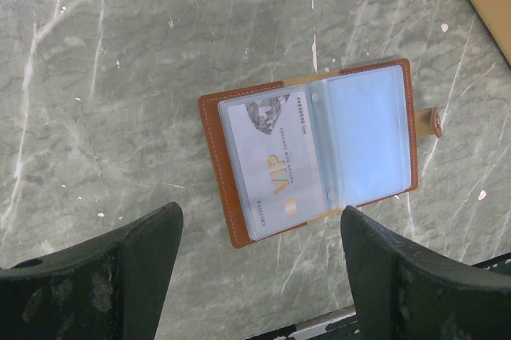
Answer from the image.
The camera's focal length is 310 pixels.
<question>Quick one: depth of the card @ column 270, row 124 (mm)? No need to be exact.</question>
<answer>198</answer>
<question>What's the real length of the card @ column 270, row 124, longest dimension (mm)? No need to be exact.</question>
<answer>90</answer>
